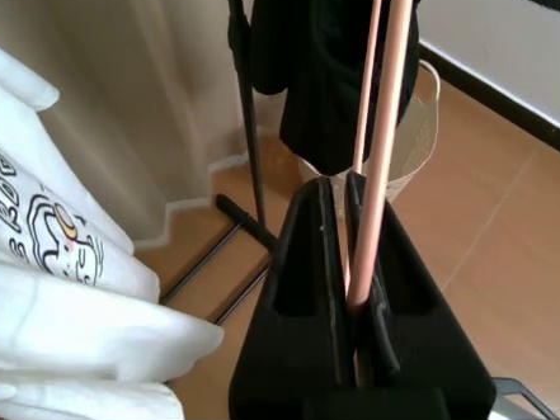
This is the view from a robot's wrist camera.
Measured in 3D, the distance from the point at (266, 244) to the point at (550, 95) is 1.10 m.
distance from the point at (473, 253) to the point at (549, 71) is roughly 0.65 m
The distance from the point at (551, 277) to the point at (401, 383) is 1.49 m.
